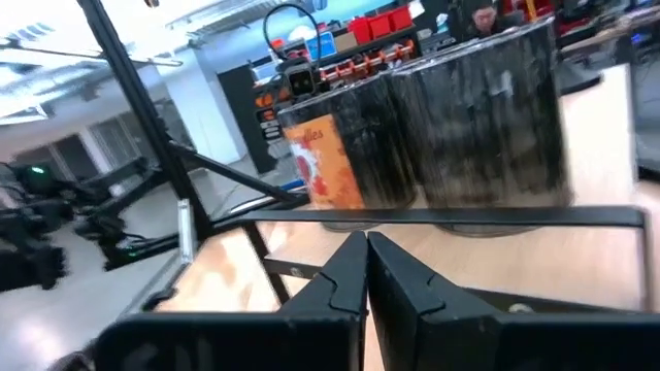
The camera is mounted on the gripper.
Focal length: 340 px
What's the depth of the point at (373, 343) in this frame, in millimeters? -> Close to 320 mm.
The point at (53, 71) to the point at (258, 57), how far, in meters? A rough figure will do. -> Just about 2.73 m.
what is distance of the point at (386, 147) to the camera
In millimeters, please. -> I'd say 216 mm.
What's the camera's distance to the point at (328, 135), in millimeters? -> Its depth is about 205 mm.
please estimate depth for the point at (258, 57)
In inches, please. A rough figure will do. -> The point at (258, 57) sits about 199 in away.
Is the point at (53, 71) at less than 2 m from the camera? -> No.
